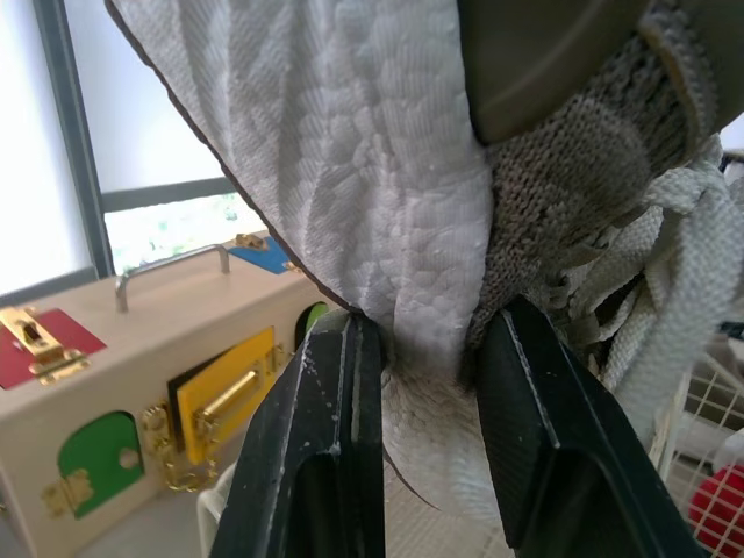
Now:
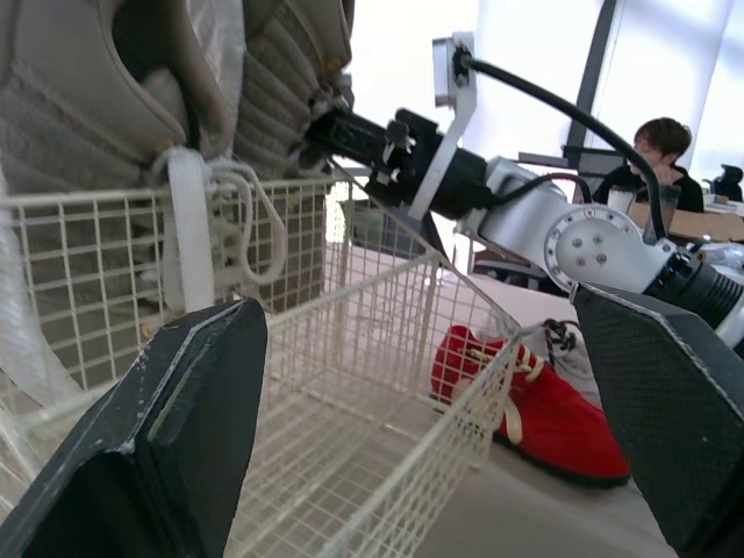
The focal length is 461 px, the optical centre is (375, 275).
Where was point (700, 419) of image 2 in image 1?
on the gripper
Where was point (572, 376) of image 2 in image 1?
out of view
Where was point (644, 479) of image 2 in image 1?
on the gripper
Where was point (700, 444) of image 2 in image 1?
on the gripper
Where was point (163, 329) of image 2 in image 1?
on the gripper
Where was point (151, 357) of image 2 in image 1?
on the gripper
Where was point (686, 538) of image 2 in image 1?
on the gripper
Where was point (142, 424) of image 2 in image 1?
on the gripper
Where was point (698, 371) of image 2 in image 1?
on the gripper
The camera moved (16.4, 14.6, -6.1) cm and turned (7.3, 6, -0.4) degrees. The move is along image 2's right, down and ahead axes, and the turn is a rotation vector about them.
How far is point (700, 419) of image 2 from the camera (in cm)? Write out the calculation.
Match in image 1: it moves with the camera, so can't triangulate
Estimated depth ≈ 6.2 cm
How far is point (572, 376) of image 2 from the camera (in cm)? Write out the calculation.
Match in image 1: out of view, so can't triangulate
Estimated depth ≈ 38.3 cm
